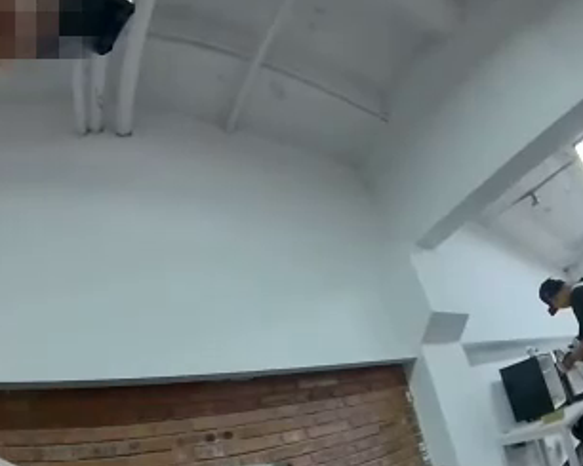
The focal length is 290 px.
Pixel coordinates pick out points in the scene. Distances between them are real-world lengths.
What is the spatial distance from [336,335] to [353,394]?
33.2cm

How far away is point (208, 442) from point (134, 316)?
55.6cm

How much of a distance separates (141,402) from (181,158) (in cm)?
125.5

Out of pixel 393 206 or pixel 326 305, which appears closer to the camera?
pixel 326 305

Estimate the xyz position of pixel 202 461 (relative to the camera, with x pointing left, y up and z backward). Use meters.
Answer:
(0.389, -0.811, -0.875)

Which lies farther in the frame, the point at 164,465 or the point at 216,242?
the point at 216,242

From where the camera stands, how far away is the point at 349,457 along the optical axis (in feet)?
3.387

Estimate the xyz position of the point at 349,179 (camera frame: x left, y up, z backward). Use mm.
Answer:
(-436, 425, -2303)

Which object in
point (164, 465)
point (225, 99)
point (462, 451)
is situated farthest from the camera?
point (225, 99)

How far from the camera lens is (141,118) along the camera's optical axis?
5.895 feet

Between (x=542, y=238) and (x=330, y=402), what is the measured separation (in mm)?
4260

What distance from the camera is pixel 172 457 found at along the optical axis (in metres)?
0.854

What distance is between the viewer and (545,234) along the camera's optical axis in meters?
3.341

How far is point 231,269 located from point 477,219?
297.4 centimetres

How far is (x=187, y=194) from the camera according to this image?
1547 mm

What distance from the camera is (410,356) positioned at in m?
1.403

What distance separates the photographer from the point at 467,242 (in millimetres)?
2658

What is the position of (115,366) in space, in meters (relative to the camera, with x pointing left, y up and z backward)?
(0.640, -0.410, -0.909)

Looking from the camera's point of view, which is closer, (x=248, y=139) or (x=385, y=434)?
(x=385, y=434)

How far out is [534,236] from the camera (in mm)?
3364

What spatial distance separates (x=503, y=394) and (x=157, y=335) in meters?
2.381

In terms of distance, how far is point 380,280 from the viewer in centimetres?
170.4

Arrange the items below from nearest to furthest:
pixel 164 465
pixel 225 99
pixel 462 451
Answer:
1. pixel 164 465
2. pixel 462 451
3. pixel 225 99
